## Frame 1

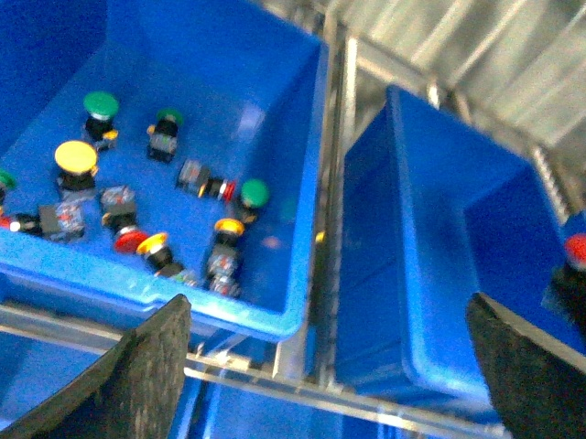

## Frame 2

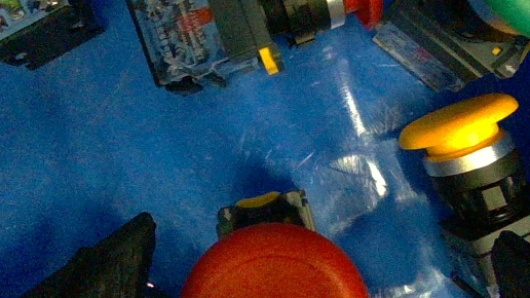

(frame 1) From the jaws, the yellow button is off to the left as seen in the photo.
